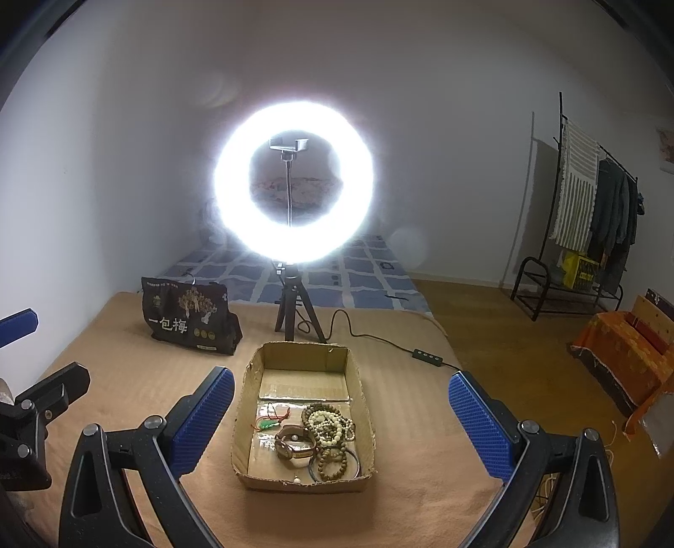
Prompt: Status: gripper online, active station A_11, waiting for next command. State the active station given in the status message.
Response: A_11

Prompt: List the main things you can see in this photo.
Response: Ring light, cardboard box, beaded bracelets, watch, black bag, clothes rack

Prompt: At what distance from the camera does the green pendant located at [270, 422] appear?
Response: approx. 35.8 cm

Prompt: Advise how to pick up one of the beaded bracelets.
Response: Grip it gently by a few beads and lift slowly so it doesn't snag on the others or strain its string.

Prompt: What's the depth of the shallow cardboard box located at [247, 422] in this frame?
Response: approx. 32.4 cm

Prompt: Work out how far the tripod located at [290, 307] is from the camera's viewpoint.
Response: approx. 48.9 cm

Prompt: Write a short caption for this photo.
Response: Box of jewelry beneath a glowing ring light

